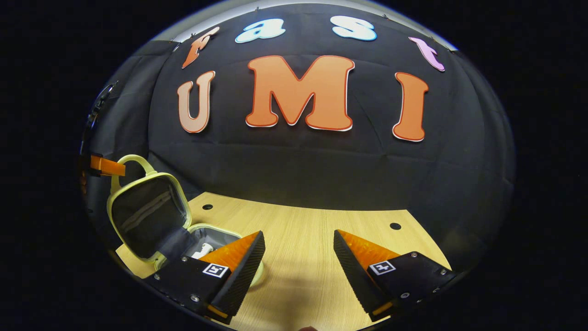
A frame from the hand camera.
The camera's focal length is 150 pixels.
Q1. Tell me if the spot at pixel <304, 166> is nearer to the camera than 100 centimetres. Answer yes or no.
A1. yes

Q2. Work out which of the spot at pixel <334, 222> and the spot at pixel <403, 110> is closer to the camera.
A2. the spot at pixel <403, 110>

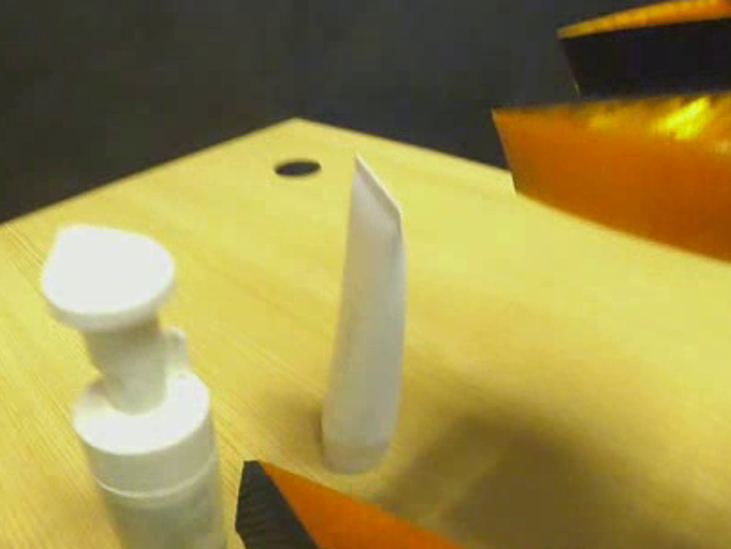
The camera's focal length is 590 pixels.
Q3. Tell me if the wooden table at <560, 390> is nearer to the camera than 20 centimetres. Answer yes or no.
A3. no

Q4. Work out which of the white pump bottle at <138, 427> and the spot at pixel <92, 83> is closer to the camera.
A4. the white pump bottle at <138, 427>

